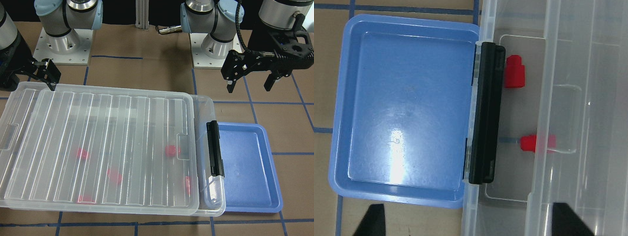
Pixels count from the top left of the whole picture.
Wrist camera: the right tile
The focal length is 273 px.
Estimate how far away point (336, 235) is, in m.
0.520
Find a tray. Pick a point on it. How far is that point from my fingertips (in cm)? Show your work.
Where the fingertips would meet: pixel (470, 205), depth ≈ 16.0 cm
Tray: pixel (406, 118), depth ≈ 52.2 cm
Forward = object depth - fingertip depth = 52.2 - 16.0 = 36.2 cm
Right of the fingertips ≈ -9.4 cm
Down from the fingertips ≈ -3.6 cm
Total distance = √(forward² + right² + down²) = √(36.2² + (-9.4)² + (-3.6)²) = 37.6 cm
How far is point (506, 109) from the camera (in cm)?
51.7
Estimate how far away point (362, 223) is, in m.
0.122
